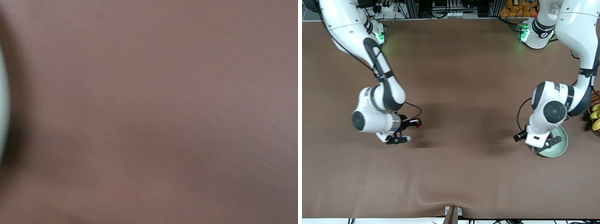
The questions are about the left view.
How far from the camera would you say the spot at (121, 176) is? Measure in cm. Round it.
25 cm from the camera.
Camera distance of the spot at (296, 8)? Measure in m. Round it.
It's roughly 0.25 m from the lens.
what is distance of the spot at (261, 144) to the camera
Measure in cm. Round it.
Roughly 25 cm.
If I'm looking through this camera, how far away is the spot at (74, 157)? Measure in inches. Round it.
10 in, roughly.
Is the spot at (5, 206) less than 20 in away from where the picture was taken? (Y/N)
Y
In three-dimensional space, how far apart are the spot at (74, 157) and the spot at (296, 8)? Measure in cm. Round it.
It comes to 15 cm.
